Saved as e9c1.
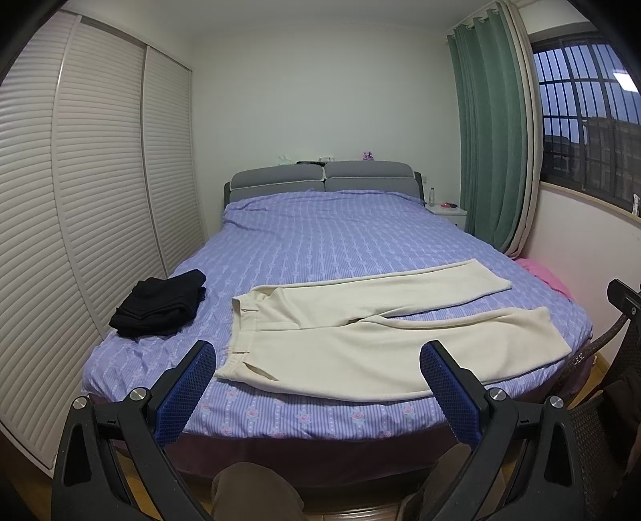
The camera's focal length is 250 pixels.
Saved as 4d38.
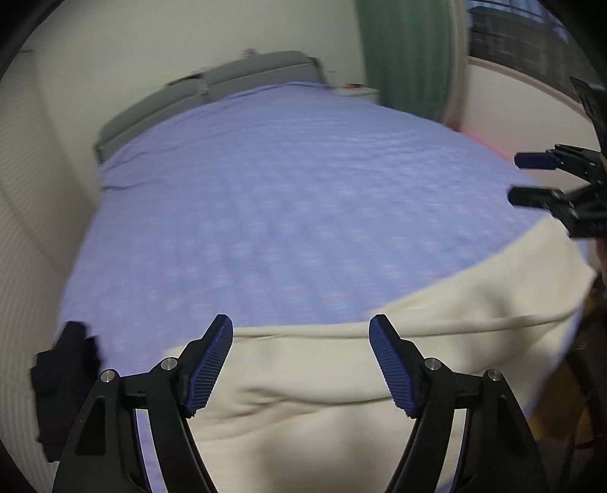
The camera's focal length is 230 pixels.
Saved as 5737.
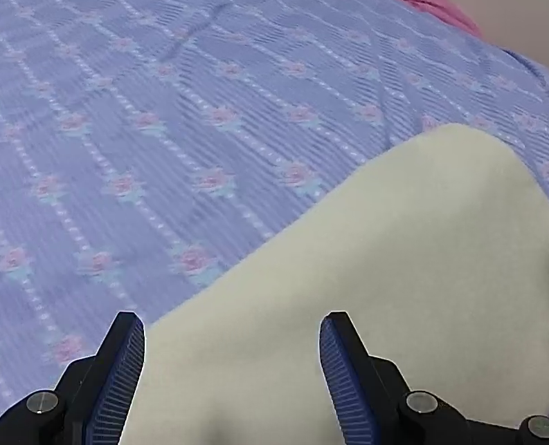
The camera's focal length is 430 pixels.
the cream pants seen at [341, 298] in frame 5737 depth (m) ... 0.3
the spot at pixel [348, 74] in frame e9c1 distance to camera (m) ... 2.0
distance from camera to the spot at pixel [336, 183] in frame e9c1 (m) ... 2.2
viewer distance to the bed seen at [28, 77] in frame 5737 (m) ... 0.4
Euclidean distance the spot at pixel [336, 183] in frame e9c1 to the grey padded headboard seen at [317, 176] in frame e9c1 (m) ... 0.2
